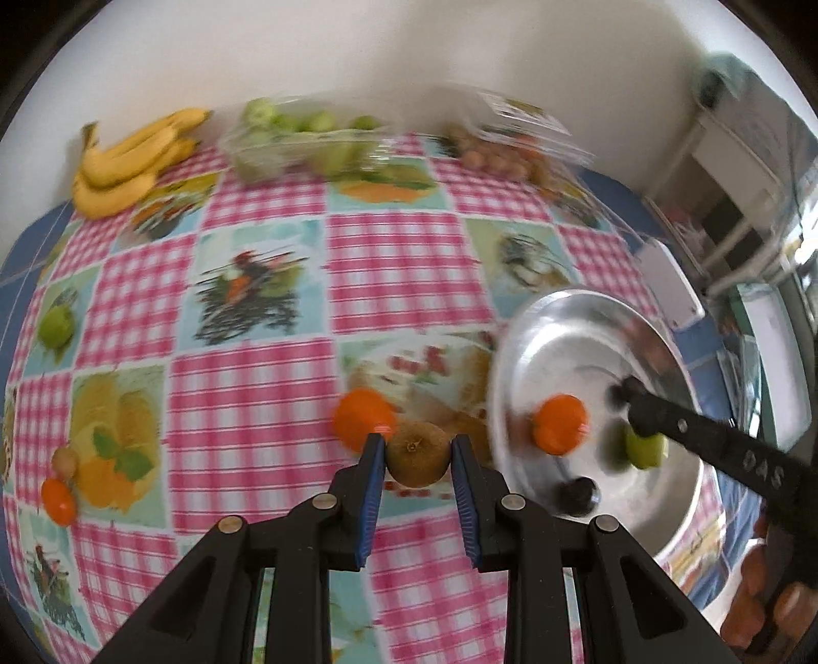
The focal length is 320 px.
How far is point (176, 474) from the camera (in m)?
0.148
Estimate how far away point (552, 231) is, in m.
0.306
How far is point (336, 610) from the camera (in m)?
0.135
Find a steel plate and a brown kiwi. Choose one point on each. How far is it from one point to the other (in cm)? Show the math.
Steel plate: pixel (521, 348), depth: about 21.5 cm
Brown kiwi: pixel (417, 456), depth: about 11.1 cm
Difference in the image plane: about 8.6 cm
Depth difference = 21.5 - 11.1 = 10.4 cm
Total distance = sqrt(difference in the image plane^2 + depth difference^2) = sqrt(8.6^2 + 10.4^2) = 13.5 cm
